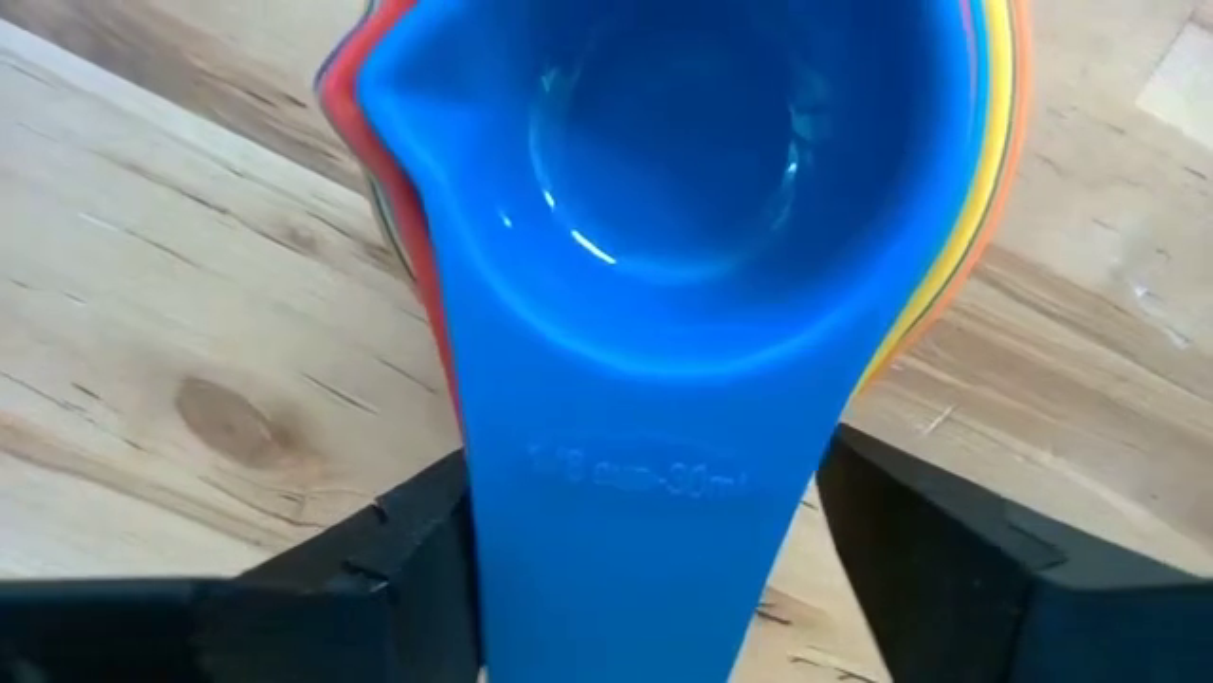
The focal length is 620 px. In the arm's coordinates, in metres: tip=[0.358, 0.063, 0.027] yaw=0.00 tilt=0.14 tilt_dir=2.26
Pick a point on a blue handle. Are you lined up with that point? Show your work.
Blue handle: at (645, 473)
Spot straight below the gripper: (677, 448)
Offset right in the image ≈ -0.005 m
Offset up in the image ≈ 0.012 m, after correcting for the viewing angle (in raw pixels, the point is below the landing spot)
Image right, in the arm's axes = (cos(yaw), sin(yaw)) = (cos(0.00), sin(0.00)) = (1.000, 0.000)
Image up, in the arm's axes = (-sin(yaw), cos(yaw)) = (0.000, 1.000)
Move = offset right × image right + offset up × image up = -0.005 × (1.000, 0.000) + 0.012 × (0.000, 1.000) = (-0.005, 0.012) m
Goal = tip + move = (0.358, 0.063) + (-0.005, 0.012) = (0.353, 0.075) m
Length of the move = √((-0.005)² + 0.012²) = 0.013 m
Lined up (within 0.02 m)? 0.013 < 0.02, so yes
